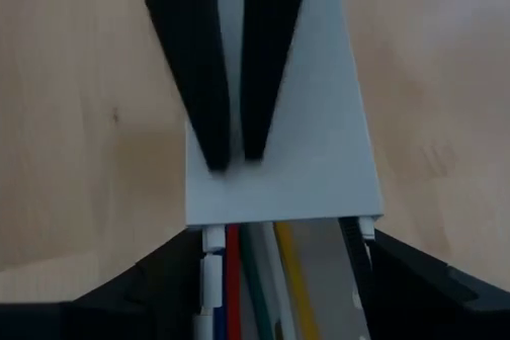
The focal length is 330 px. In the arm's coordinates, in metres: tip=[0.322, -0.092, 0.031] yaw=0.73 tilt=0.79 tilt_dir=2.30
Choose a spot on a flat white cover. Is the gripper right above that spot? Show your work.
Flat white cover: pixel (311, 152)
Where the gripper would land: (280, 240)
Gap right in the picture ~ 0.007 m
Gap up in the picture ~ 0.020 m
Picture right, in the arm's axes = (cos(yaw), sin(yaw)) = (cos(0.73), sin(0.73)) = (0.745, 0.667)
Picture up, in the arm's axes = (-sin(yaw), cos(yaw)) = (-0.667, 0.745)
Move = gap right * picture right + gap up * picture up = 0.007 * (0.745, 0.667) + 0.020 * (-0.667, 0.745) = (-0.008, 0.020) m
Target = tip + move = (0.322, -0.092) + (-0.008, 0.020) = (0.314, -0.072) m
Length of the move = sqrt((-0.008)**2 + 0.020**2) = 0.022 m
Lined up (within 0.02 m)? 0.022 >= 0.02, so no
